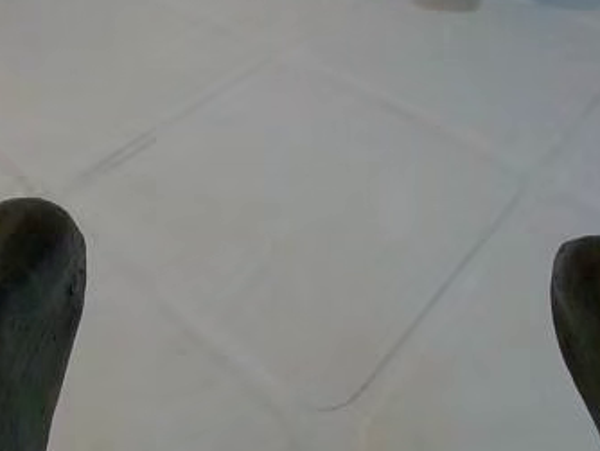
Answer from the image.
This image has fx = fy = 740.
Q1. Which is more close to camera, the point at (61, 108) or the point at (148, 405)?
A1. point at (148, 405)

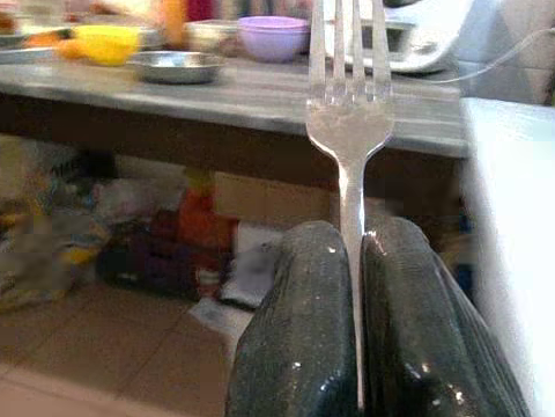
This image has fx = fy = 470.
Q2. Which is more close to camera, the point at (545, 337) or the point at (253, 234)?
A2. point at (545, 337)

